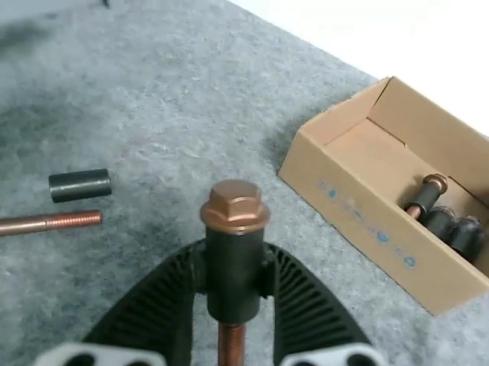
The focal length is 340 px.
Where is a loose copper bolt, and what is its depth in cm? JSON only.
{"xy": [50, 224], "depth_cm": 20.3}
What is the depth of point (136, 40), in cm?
35.4
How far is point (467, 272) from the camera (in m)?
0.203
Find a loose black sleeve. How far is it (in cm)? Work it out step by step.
Location: (80, 184)
Edges: (78, 171), (81, 198)
Apparent size = sqrt((81 - 78)^2 + (198 - 171)^2) = 27 px
True size ≈ 1.7 cm
Distance = focal length * true size / apparent size = 340 * 1.7 / 27 = 21.4 cm
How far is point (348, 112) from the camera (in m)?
0.306
